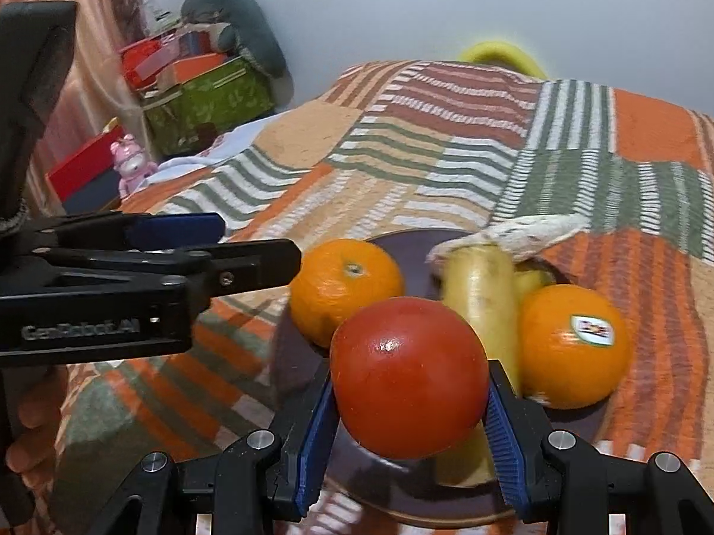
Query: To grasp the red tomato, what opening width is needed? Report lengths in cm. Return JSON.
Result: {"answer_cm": 4.2}
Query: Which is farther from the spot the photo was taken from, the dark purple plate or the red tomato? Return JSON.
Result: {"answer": "dark purple plate"}
